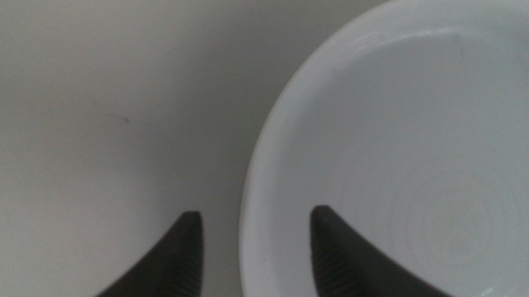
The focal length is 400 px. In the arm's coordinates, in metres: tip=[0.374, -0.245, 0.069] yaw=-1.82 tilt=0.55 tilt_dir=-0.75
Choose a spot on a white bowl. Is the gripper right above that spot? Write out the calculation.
White bowl: pixel (393, 143)
Going straight down, the gripper lands at: (230, 228)
Gap right in the image: about 0.072 m
Gap up in the image: about 0.033 m
Image right, in the arm's axes = (cos(yaw), sin(yaw)) = (cos(-1.82), sin(-1.82)) = (-0.247, -0.969)
Image up, in the arm's axes = (-sin(yaw), cos(yaw)) = (0.969, -0.247)
Move = gap right * image right + gap up * image up = 0.072 * (-0.247, -0.969) + 0.033 * (0.969, -0.247) = (0.014, -0.078) m
Target = tip + move = (0.374, -0.245) + (0.014, -0.078) = (0.388, -0.323) m
Length of the move = sqrt(0.014^2 + (-0.078)^2) = 0.079 m
Lined up (within 0.02 m)? 0.079 >= 0.02, so no
